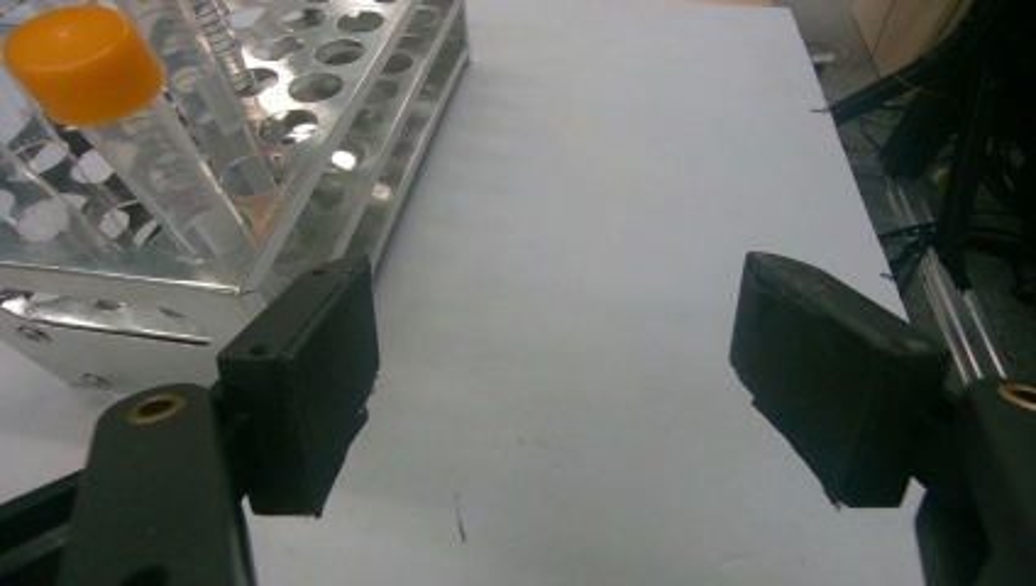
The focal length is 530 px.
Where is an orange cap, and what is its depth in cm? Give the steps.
Location: (81, 62)
Endpoints: (34, 98), (136, 30)
Apparent span = √((136 - 34)² + (98 - 30)²) = 123 px
Actual span ≈ 2.1 cm
Distance from the camera = focal length · actual span / apparent span = 530 · 2.1 / 123 = 9.0 cm
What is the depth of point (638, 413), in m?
0.185
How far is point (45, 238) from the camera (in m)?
0.139
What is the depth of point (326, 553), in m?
0.158
